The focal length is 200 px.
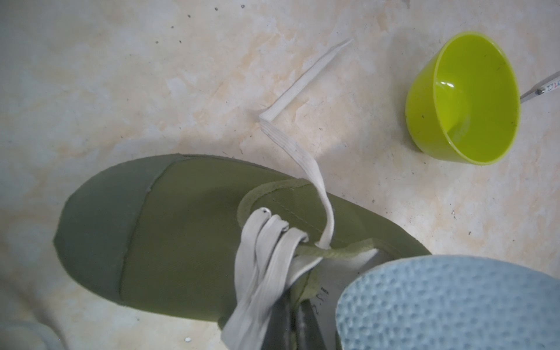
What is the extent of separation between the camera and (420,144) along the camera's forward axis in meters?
0.19

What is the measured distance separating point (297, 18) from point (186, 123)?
0.450 feet

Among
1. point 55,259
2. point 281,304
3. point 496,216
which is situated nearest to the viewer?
point 281,304

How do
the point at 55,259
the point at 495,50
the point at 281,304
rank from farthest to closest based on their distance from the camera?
1. the point at 495,50
2. the point at 55,259
3. the point at 281,304

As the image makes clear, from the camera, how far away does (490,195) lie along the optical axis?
250 millimetres

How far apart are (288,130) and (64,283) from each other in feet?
0.63

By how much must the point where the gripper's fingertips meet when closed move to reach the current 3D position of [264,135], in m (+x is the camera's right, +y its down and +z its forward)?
(-0.018, -0.089, 0.075)

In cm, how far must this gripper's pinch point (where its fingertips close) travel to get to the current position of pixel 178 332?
11.2

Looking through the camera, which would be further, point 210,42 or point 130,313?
point 210,42

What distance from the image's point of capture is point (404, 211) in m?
0.21

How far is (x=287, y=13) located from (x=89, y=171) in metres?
0.20

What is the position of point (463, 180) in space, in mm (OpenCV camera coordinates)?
(217, -2, 237)

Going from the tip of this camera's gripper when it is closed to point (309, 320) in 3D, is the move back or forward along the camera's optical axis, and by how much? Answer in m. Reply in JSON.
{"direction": "back", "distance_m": 0.024}

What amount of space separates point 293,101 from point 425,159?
16.3cm

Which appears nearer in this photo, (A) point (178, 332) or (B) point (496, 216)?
(A) point (178, 332)

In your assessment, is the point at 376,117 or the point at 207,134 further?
the point at 376,117

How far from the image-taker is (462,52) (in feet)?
0.60

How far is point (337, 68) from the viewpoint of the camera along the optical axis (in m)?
0.19

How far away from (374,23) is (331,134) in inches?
4.96

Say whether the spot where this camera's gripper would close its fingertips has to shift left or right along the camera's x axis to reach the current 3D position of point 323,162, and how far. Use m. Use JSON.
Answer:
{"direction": "right", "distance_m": 0.037}

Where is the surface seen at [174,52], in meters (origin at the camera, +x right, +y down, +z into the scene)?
(-0.087, -0.096, 0.154)

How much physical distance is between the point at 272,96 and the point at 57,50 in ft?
0.49

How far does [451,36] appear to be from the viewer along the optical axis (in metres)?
0.24

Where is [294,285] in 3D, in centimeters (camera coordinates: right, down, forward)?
(0.4, 4.0, 8.1)

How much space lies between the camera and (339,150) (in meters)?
0.19

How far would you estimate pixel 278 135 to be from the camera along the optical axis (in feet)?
0.56

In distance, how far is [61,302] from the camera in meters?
0.13
